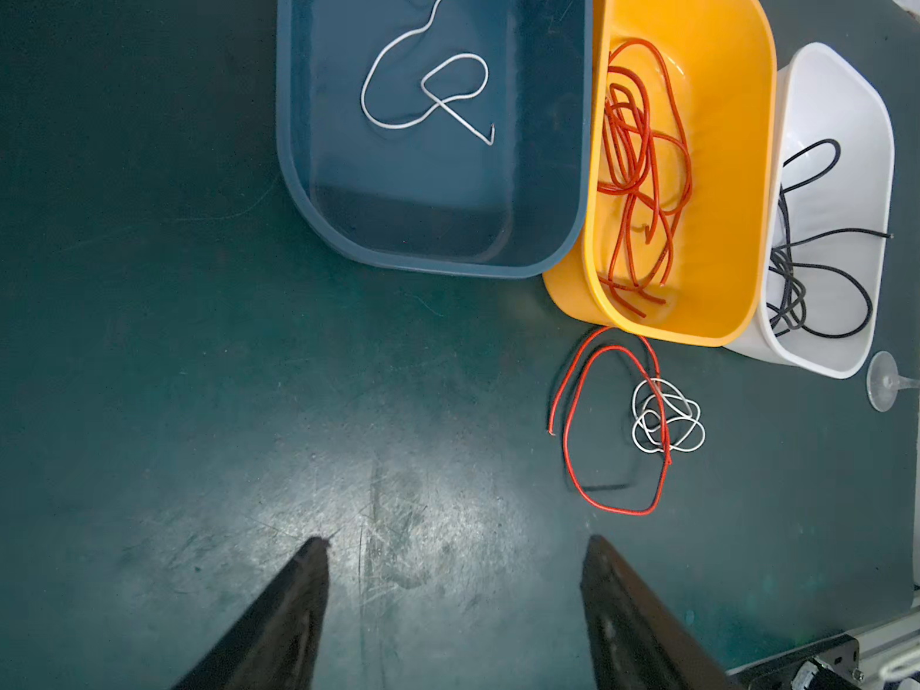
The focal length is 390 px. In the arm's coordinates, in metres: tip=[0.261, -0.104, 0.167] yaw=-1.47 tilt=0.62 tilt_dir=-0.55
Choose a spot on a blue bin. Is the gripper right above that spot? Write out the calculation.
Blue bin: at (419, 199)
Where the gripper would land: (353, 433)
Offset right in the picture ~ 0.040 m
Offset up in the picture ~ 0.137 m
Picture right, in the arm's axes = (cos(yaw), sin(yaw)) = (cos(-1.47), sin(-1.47)) = (0.101, -0.995)
Picture up, in the arm's axes = (-sin(yaw), cos(yaw)) = (0.995, 0.101)
Move = offset right * picture right + offset up * picture up = 0.040 * (0.101, -0.995) + 0.137 * (0.995, 0.101) = (0.140, -0.026) m
New position = tip + move = (0.261, -0.104) + (0.140, -0.026) = (0.401, -0.130) m
Length of the move = sqrt(0.140**2 + (-0.026)**2) = 0.142 m
Lined up (within 0.02 m)? 0.142 >= 0.02, so no
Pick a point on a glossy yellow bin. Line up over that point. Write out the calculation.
Glossy yellow bin: at (712, 37)
Where the gripper would land: (353, 433)
Offset right in the picture ~ 0.266 m
Offset up in the picture ~ 0.272 m
Picture right, in the arm's axes = (cos(yaw), sin(yaw)) = (cos(-1.47), sin(-1.47)) = (0.101, -0.995)
Picture up, in the arm's axes = (-sin(yaw), cos(yaw)) = (0.995, 0.101)
Move = offset right * picture right + offset up * picture up = 0.266 * (0.101, -0.995) + 0.272 * (0.995, 0.101) = (0.298, -0.237) m
New position = tip + move = (0.261, -0.104) + (0.298, -0.237) = (0.559, -0.341) m
Length of the move = sqrt(0.298**2 + (-0.237)**2) = 0.381 m
Lined up before the move (within 0.02 m)? 0.381 >= 0.02, so no
